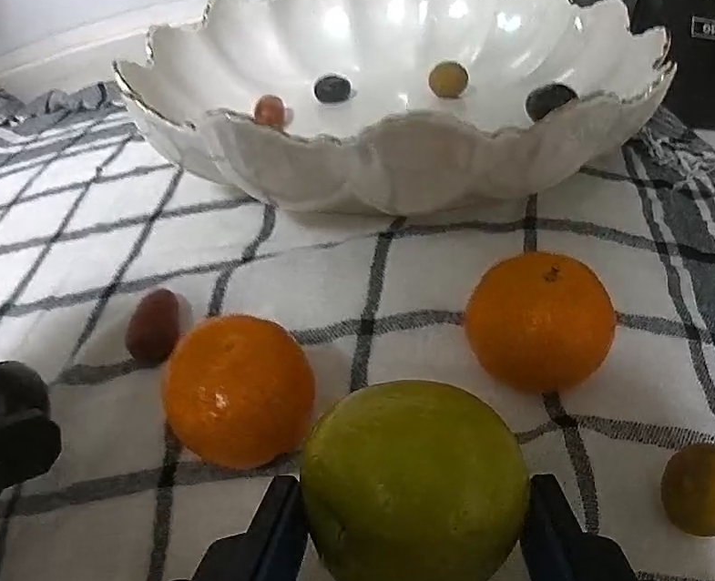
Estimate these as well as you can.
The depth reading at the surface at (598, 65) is 279 millimeters.
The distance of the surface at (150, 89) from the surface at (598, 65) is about 242 millimeters.
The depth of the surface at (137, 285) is 230 millimeters.
